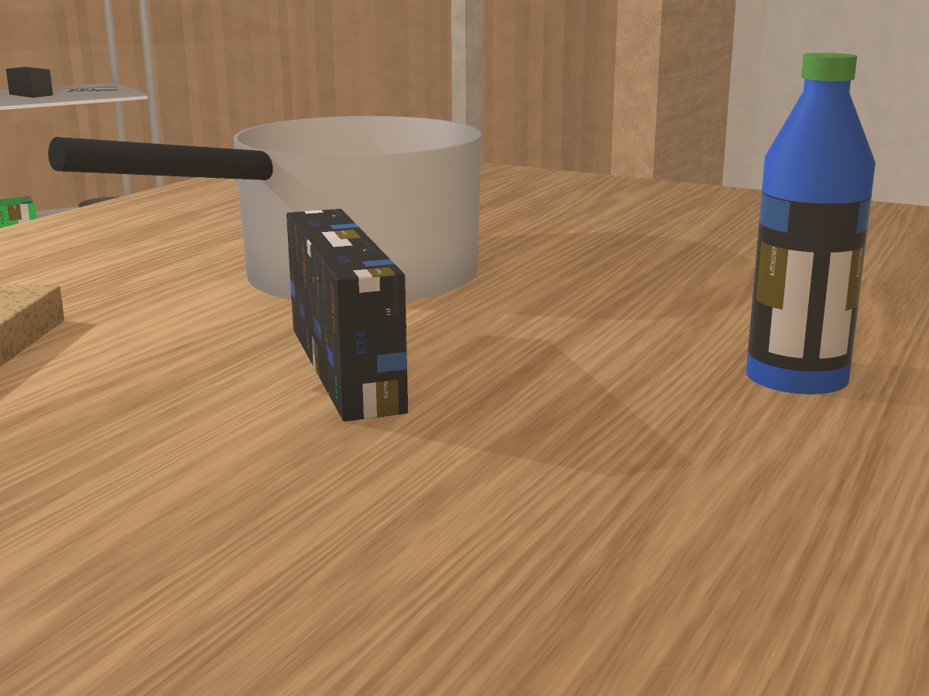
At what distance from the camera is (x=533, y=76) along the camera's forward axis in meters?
4.20

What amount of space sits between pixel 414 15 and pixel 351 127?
9.884ft

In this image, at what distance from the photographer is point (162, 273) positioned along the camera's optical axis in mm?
955

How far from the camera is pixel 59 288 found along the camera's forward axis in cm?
82.7

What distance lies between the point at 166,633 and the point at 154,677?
2.9 centimetres

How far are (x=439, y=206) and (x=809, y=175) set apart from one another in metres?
0.31

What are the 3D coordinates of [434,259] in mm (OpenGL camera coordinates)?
(-23, 69, -882)

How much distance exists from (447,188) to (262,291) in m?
0.17

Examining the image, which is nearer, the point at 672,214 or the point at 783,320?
the point at 783,320

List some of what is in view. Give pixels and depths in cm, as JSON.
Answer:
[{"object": "bottle", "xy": [812, 237], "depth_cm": 66.6}, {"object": "pot", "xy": [371, 189], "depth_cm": 84.0}]

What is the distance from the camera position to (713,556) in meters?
0.52

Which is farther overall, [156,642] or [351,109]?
[351,109]

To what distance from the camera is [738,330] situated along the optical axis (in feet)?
2.66

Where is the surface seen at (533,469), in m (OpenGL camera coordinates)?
(0.036, -0.064, -0.601)

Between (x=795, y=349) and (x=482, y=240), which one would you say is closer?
(x=795, y=349)

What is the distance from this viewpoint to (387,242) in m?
0.86

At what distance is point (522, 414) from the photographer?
0.67m

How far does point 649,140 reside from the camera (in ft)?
10.33
